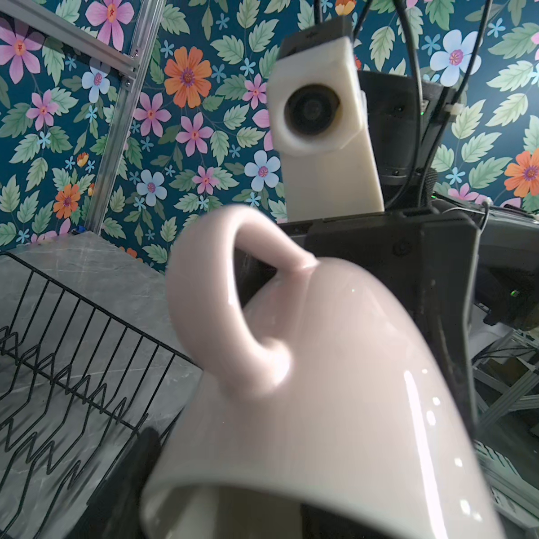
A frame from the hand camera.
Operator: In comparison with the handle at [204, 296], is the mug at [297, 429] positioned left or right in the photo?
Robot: Right.
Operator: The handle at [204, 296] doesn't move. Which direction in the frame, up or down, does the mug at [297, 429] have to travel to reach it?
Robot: Up.
